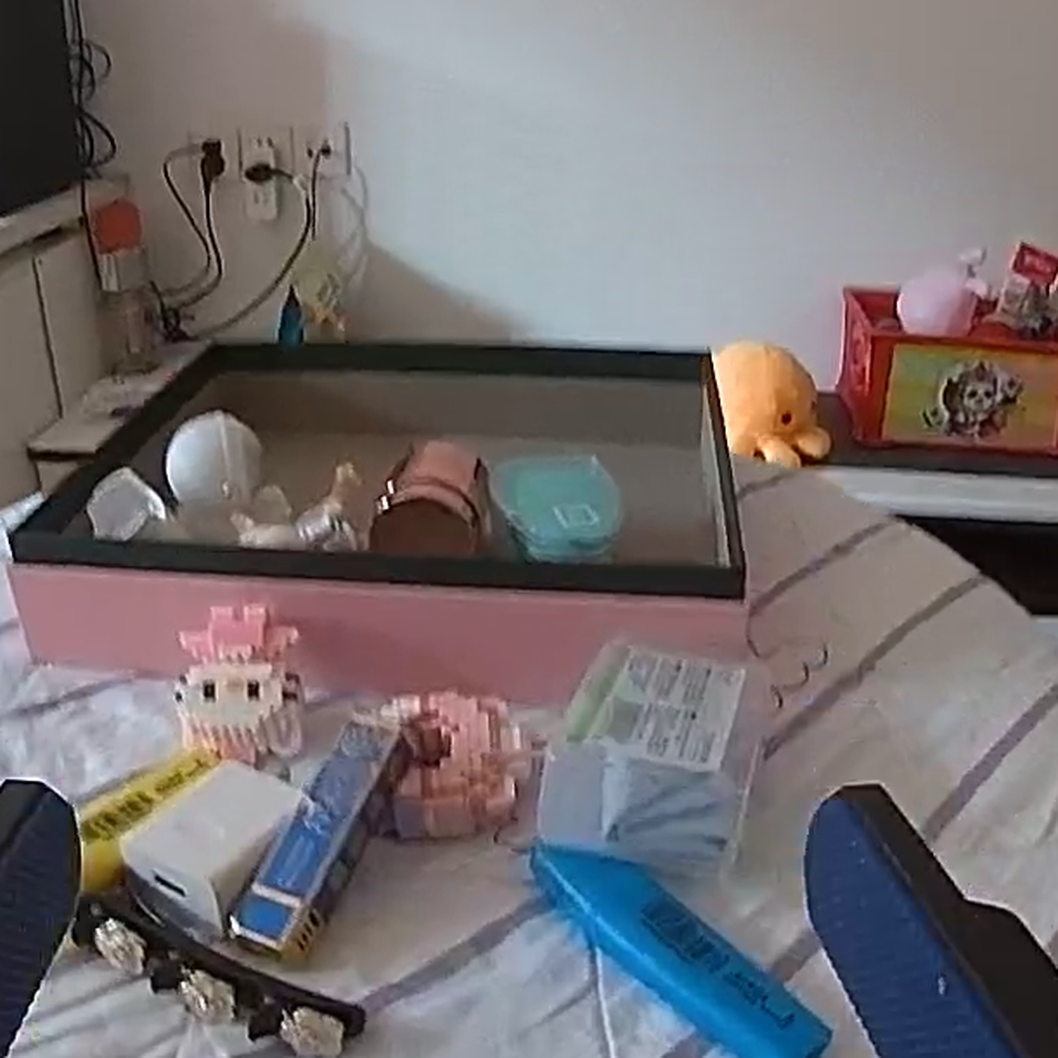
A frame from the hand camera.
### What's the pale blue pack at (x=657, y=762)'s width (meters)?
0.056 meters

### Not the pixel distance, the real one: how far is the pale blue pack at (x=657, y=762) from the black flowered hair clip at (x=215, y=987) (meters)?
0.134 meters

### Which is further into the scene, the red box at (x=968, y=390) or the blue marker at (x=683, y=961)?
the red box

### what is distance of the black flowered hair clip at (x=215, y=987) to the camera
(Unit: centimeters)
25.5 centimeters

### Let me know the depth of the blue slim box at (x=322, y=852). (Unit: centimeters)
29.0 centimeters

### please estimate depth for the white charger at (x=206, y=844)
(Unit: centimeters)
29.5 centimeters

